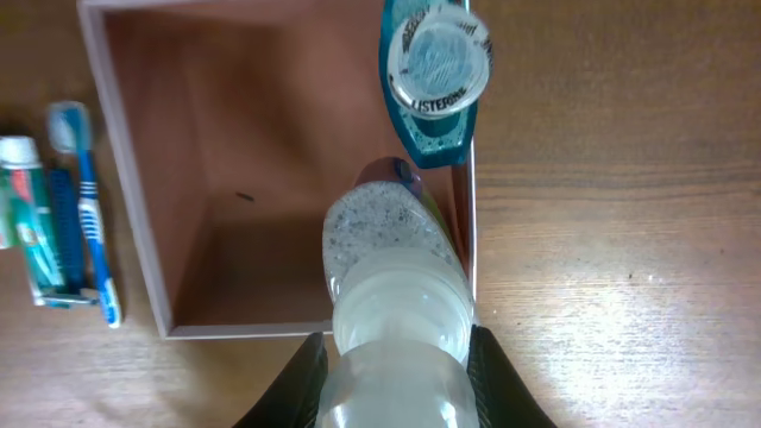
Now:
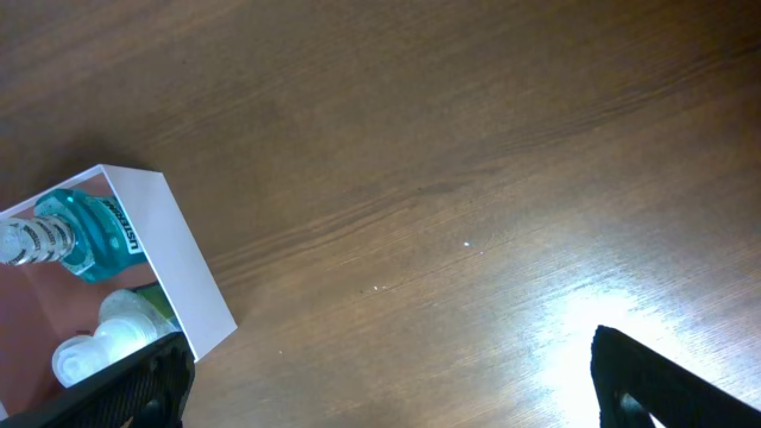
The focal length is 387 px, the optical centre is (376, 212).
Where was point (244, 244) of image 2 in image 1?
[513, 161]
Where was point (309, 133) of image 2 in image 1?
[682, 35]
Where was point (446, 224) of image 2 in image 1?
out of view
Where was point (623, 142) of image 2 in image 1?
out of view
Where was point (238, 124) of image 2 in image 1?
out of view
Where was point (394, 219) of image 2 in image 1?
[723, 201]
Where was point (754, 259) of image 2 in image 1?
out of view
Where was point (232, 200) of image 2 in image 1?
[525, 92]
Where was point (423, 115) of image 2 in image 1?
out of view
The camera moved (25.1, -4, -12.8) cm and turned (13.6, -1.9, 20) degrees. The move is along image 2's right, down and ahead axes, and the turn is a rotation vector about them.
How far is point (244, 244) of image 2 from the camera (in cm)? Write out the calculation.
Same point in image 1: (513, 161)
Lens distortion: small
With the camera's turn undone = (513, 161) rotated by (-13.6, 1.9, -20) degrees = (515, 206)
Disparity in x = 515 - 244 = 271 px
Pixels from centre = 515 - 376 = 139 px
Depth = (focal length · move right - pixels from centre · move ahead) / disparity = (387 · 25.1 - 139 · (-12.8)) / 271 = (9713.7 - (-1779.2)) / 271 = 11492.9 / 271 = 42.4 cm
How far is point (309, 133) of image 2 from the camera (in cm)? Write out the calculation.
Same point in image 1: (682, 35)
Lens distortion: small
With the camera's turn undone = (682, 35) rotated by (-13.6, 1.9, -20) degrees = (612, 47)
Disparity in x = 612 - 309 = 303 px
Pixels from centre = 612 - 376 = 236 px
Depth = (focal length · move right - pixels from centre · move ahead) / disparity = (387 · 25.1 - 236 · (-12.8)) / 303 = (9713.7 - (-3020.8)) / 303 = 12734.5 / 303 = 42.0 cm
